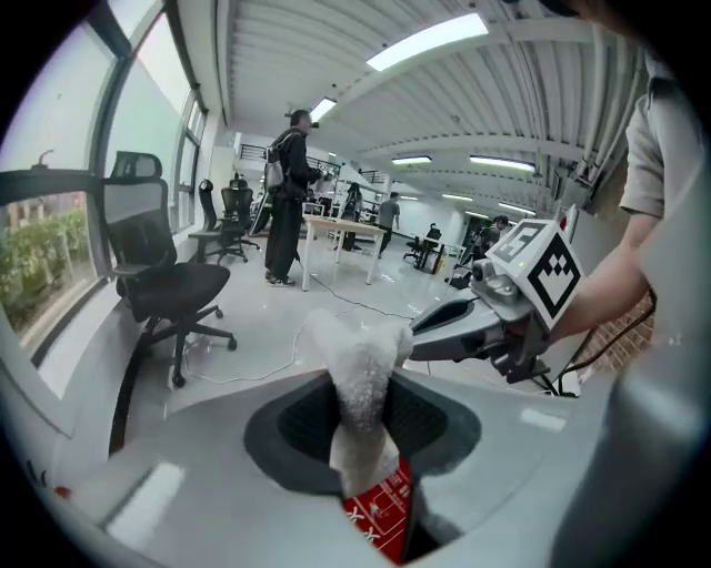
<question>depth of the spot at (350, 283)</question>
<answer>Around 219.1 centimetres.</answer>
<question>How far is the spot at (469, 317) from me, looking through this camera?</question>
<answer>Approximately 14.8 centimetres.</answer>
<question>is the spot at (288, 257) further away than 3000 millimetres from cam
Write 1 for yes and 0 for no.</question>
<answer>0</answer>
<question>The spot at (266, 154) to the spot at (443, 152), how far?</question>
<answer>Around 381.4 centimetres.</answer>
